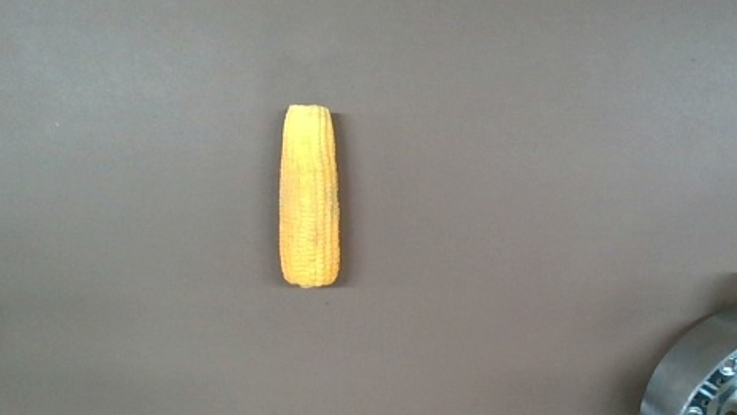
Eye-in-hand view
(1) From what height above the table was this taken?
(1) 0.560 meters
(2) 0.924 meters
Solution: 1
